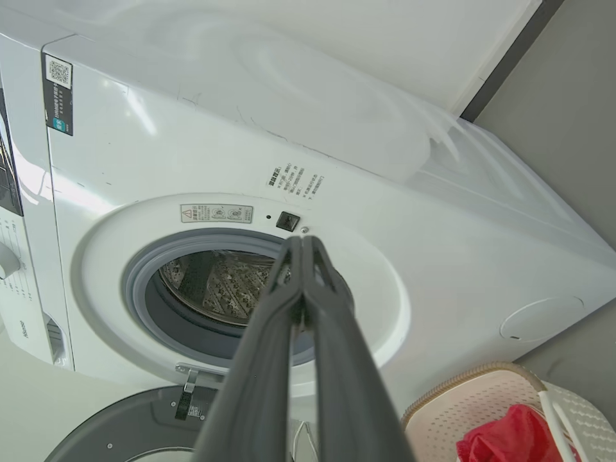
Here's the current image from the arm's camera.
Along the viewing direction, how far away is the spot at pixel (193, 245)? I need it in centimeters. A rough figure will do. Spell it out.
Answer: Thirty-nine centimetres
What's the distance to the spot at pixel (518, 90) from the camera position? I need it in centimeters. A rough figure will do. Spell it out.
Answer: Seventy-five centimetres
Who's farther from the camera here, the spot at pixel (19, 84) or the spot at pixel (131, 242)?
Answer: The spot at pixel (131, 242)
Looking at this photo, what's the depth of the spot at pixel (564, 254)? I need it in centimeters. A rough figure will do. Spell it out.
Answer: Thirty-eight centimetres
